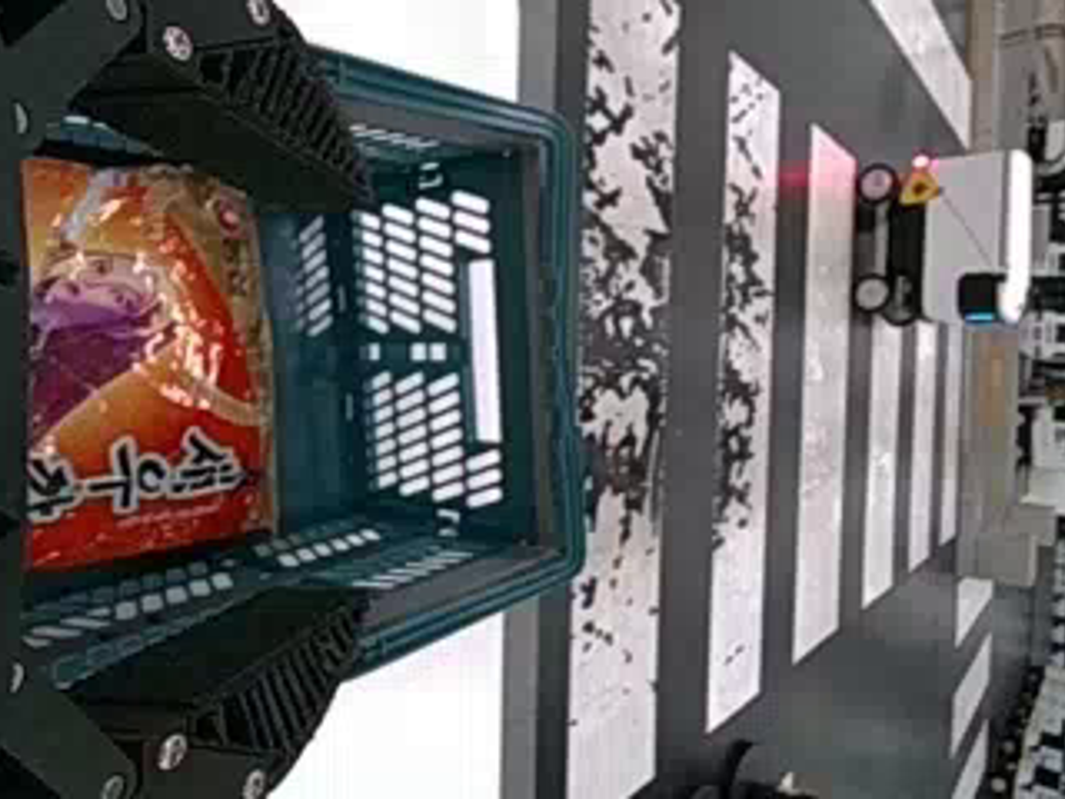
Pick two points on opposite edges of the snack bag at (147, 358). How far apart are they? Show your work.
Physical span ≈ 15.4 cm
Edges: (143, 172), (152, 551)
Span in the image = √((152 − 143)² + (551 − 172)²) = 379 px
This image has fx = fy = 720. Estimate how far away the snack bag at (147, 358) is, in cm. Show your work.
Depth = focal length × physical span ÷ span in the image = 720 × 15.4 ÷ 379 = 29.3 cm
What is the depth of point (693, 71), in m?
2.167
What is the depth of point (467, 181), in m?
0.335
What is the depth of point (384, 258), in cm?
37.2
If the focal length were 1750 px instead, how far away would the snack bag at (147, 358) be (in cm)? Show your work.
Depth = focal length × physical span ÷ span in the image = 1750 × 15.4 ÷ 379 = 71.1 cm
